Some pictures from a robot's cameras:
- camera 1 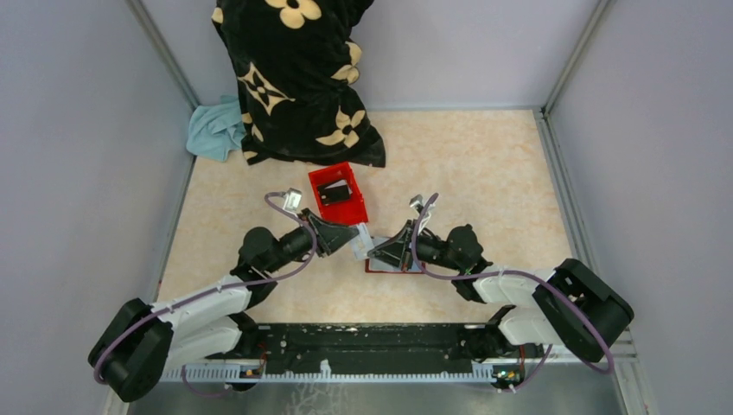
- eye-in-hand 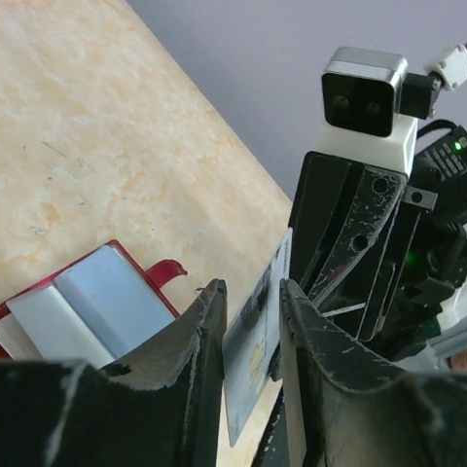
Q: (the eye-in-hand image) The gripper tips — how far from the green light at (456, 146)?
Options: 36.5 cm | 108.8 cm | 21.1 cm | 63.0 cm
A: 21.1 cm
